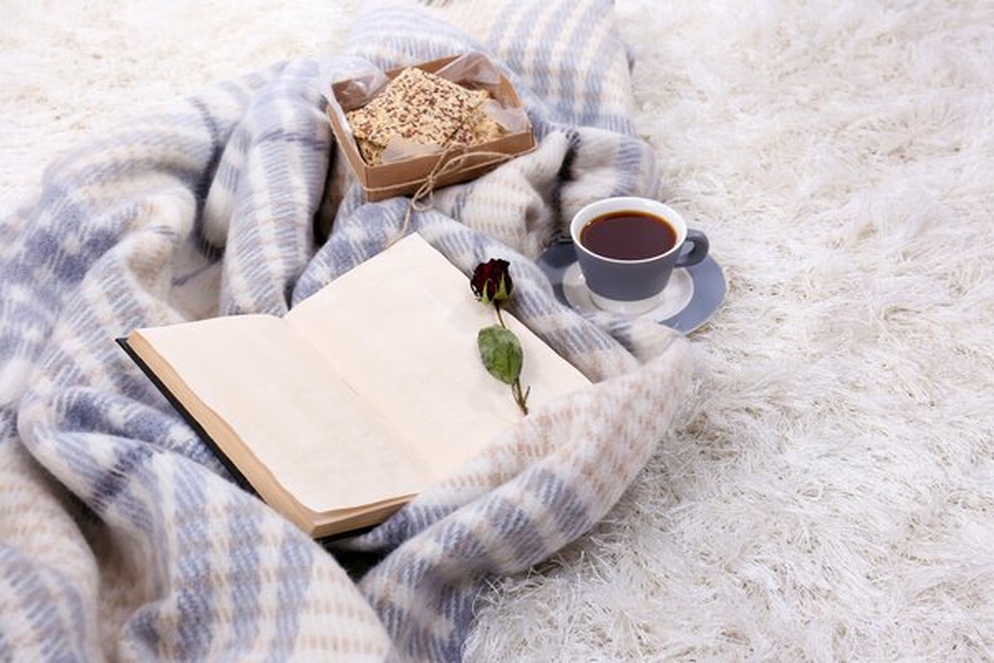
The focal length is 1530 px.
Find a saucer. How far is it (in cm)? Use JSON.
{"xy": [673, 304], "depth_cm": 110.7}
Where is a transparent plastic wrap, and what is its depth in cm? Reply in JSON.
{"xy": [459, 72], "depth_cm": 123.6}
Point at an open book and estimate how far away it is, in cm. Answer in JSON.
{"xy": [350, 388], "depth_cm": 100.8}
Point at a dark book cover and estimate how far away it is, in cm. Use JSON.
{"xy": [209, 441], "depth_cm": 95.3}
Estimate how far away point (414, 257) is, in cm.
108.8
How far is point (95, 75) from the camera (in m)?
1.431
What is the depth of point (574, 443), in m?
0.933
